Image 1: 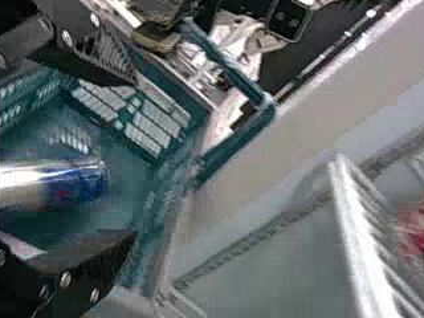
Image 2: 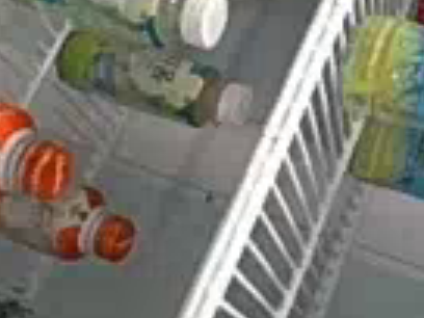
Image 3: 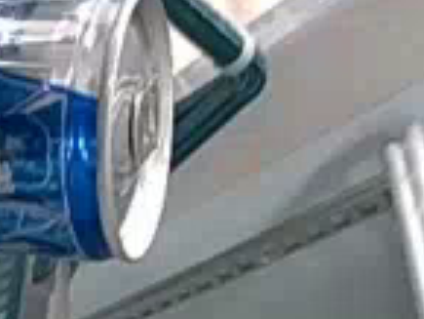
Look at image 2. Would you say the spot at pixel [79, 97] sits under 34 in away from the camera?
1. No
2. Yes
2.
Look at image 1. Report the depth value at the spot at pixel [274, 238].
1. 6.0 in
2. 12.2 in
2.
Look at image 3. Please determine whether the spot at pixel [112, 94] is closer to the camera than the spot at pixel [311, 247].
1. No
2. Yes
2.
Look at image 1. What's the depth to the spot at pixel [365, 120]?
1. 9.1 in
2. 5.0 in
1.
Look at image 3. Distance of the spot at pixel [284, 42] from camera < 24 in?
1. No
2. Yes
2.
